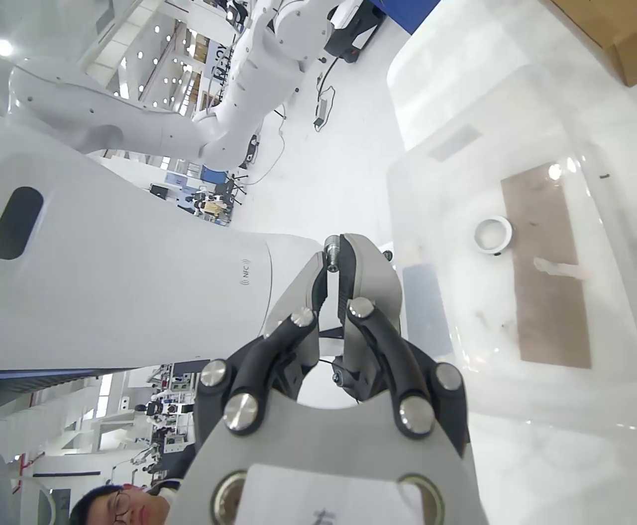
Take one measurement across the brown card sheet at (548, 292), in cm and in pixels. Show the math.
True size ≈ 21.7 cm
Edges: (535, 167), (556, 365)
Apparent size = √((556 − 535)² + (365 − 167)²) = 199 px
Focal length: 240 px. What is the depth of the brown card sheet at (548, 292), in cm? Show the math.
Distance = focal length × true size ÷ apparent size = 240 × 21.7 ÷ 199 = 26.2 cm
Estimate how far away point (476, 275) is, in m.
0.306
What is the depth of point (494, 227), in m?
0.296
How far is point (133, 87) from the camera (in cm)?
417.3
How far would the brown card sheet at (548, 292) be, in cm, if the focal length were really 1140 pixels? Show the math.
Distance = focal length × true size ÷ apparent size = 1140 × 21.7 ÷ 199 = 124.3 cm
